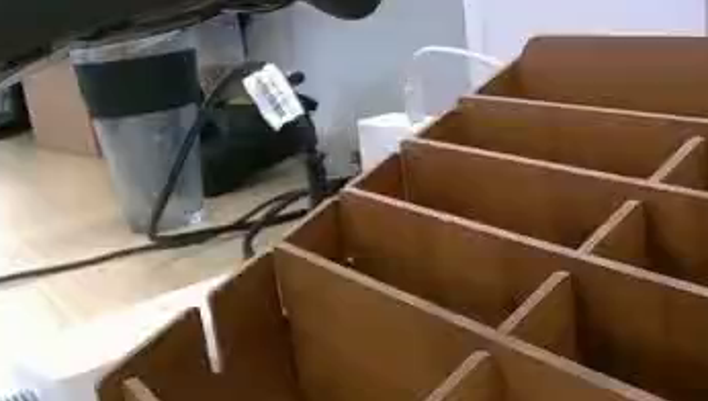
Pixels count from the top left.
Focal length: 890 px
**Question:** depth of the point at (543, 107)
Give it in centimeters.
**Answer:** Its depth is about 24.3 cm.

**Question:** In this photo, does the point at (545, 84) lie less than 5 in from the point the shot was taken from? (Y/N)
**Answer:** N

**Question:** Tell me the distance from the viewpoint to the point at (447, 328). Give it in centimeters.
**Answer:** I'd estimate 18.7 cm.

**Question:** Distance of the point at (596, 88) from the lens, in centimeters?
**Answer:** Maybe 25.1 cm.

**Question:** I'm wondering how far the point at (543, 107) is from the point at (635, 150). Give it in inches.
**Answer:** About 1.4 in apart.

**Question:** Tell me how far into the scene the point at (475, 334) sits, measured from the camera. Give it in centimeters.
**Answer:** It's 17.7 cm away.

